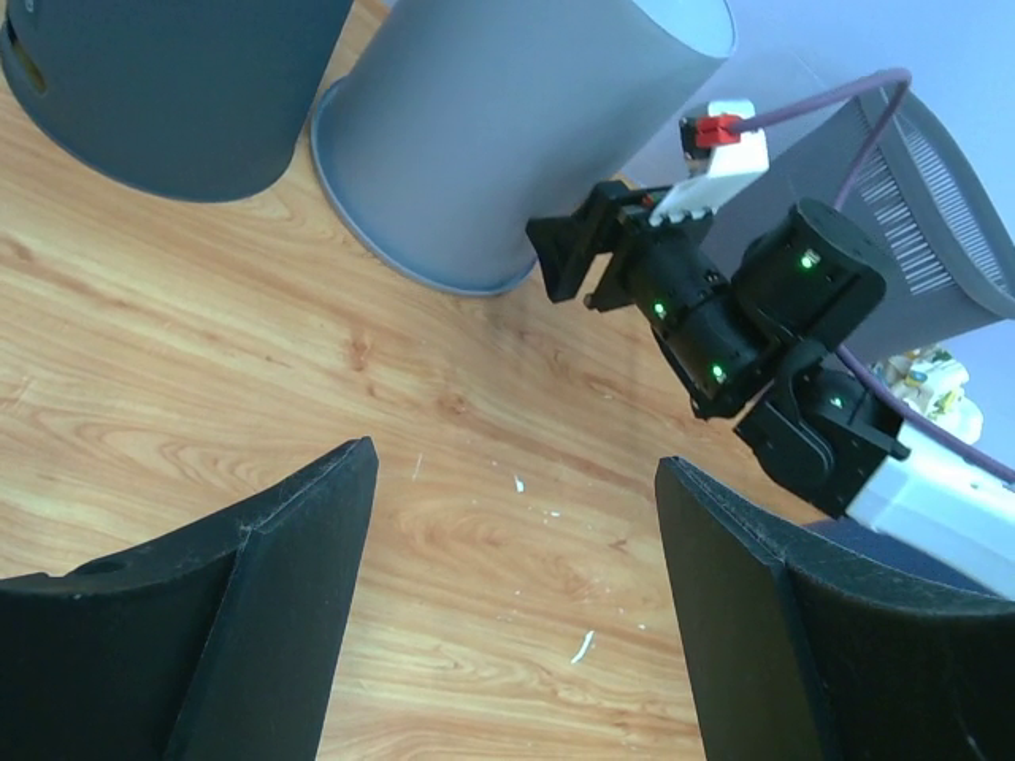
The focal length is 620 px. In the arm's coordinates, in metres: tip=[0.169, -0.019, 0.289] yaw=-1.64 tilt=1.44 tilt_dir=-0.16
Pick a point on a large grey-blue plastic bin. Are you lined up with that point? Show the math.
Large grey-blue plastic bin: pixel (481, 114)
Spot straight below the gripper: (225, 621)
Error right in the picture ≈ 0.050 m
Error up in the picture ≈ 0.314 m
Picture right, in the arm's axes = (cos(yaw), sin(yaw)) = (cos(-1.64), sin(-1.64)) = (-0.069, -0.998)
Picture up, in the arm's axes = (-sin(yaw), cos(yaw)) = (0.998, -0.069)
Move = error right × picture right + error up × picture up = 0.050 × (-0.069, -0.998) + 0.314 × (0.998, -0.069) = (0.310, -0.072) m
Goal = tip + move = (0.169, -0.019) + (0.310, -0.072) = (0.479, -0.091) m
Length of the move = √(0.310² + (-0.072)²) = 0.318 m
Lined up (within 0.02 m)? 0.318 ≥ 0.02, so no
